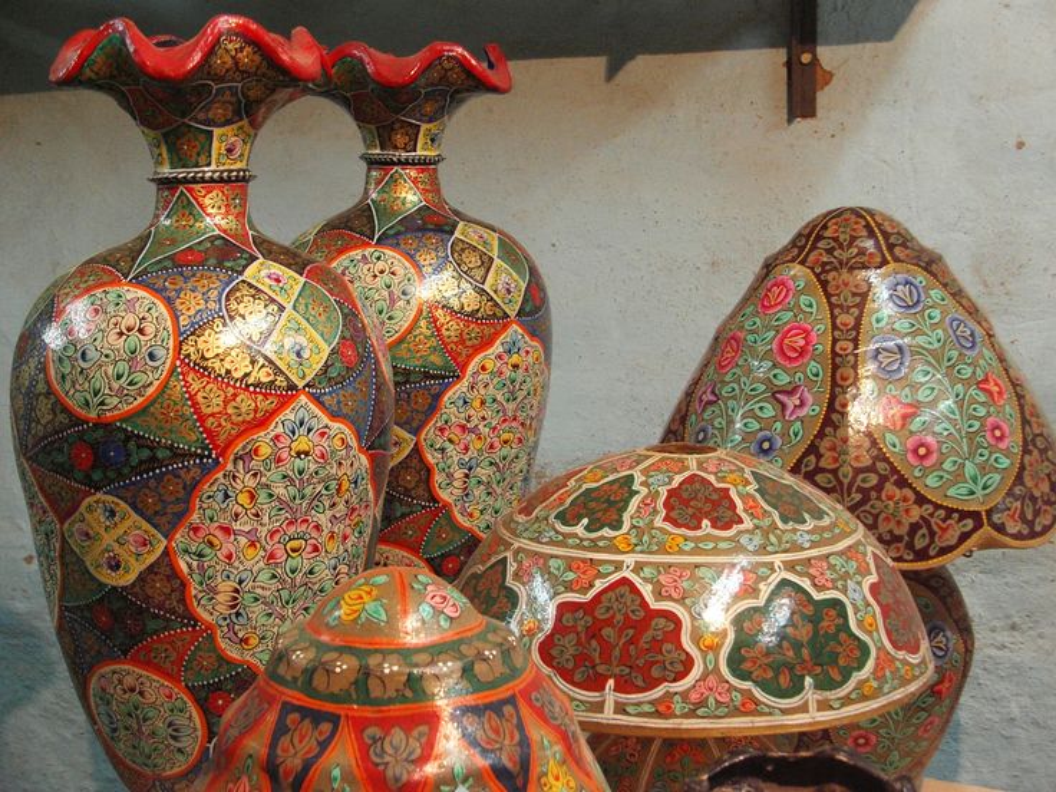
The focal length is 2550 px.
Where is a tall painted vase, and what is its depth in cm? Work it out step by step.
Pixel: (195, 412)
Edges: (172, 785), (213, 22)
Size in pixels = sqrt((213 - 172)^2 + (785 - 22)^2) = 764 px
Real size: about 60.0 cm
Distance = focal length * real size / size in pixels = 2550 * 60.0 / 764 = 200.3 cm
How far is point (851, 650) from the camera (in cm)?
175.9
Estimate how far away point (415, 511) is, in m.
2.359
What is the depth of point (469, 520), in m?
2.378
